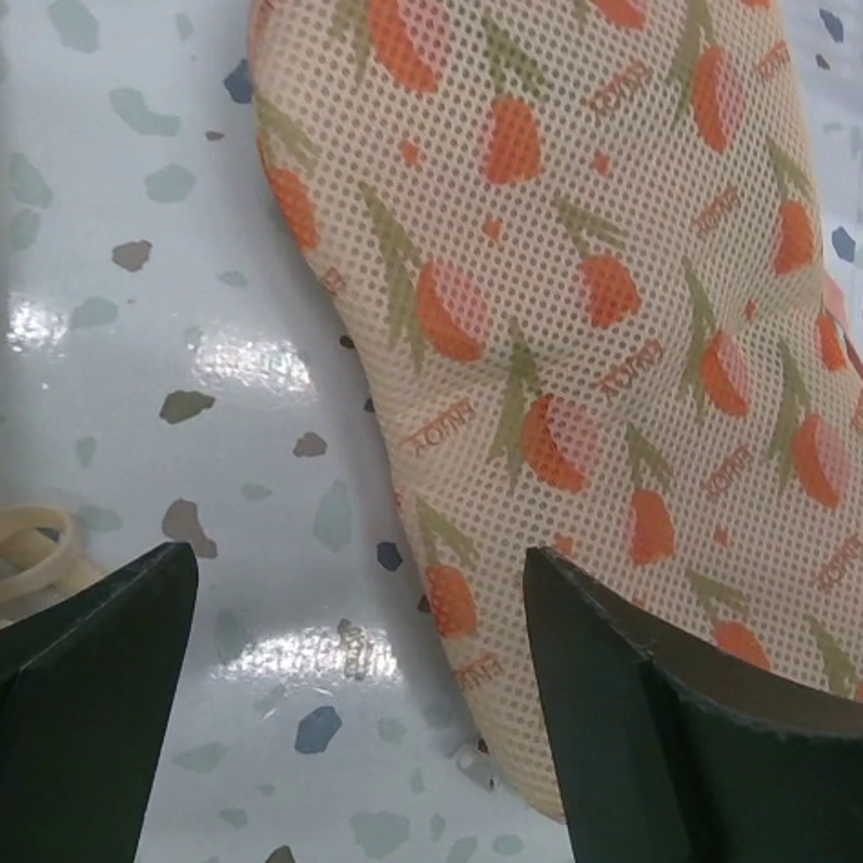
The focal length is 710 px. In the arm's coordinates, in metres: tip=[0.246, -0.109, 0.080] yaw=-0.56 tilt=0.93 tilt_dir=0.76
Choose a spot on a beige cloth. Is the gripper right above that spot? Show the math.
Beige cloth: at (550, 204)
Where the gripper would land: (294, 534)
Offset right in the image ≈ 0.062 m
Offset up in the image ≈ 0.093 m
Image right, in the arm's axes = (cos(yaw), sin(yaw)) = (cos(-0.56), sin(-0.56)) = (0.847, -0.531)
Image up, in the arm's axes = (-sin(yaw), cos(yaw)) = (0.531, 0.847)
Move = offset right × image right + offset up × image up = 0.062 × (0.847, -0.531) + 0.093 × (0.531, 0.847) = (0.102, 0.046) m
Goal = tip + move = (0.246, -0.109) + (0.102, 0.046) = (0.348, -0.063) m
Length of the move = √(0.102² + 0.046²) = 0.112 m
Lined up (within 0.02 m)? 0.112 ≥ 0.02, so no
